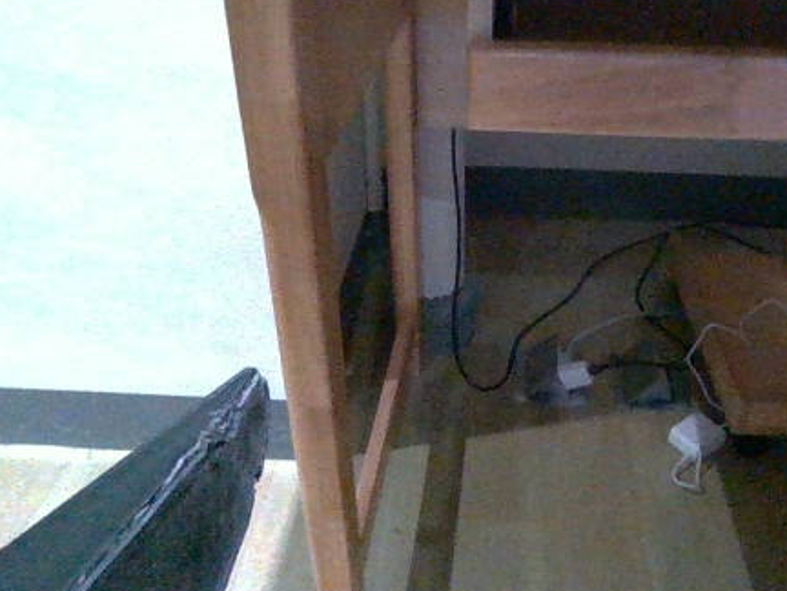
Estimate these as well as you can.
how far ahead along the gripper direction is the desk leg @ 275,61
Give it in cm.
The desk leg @ 275,61 is 31.9 centimetres ahead.
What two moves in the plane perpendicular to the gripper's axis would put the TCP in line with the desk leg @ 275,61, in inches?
Move the gripper 5.0 inches left and 1.6 inches down.
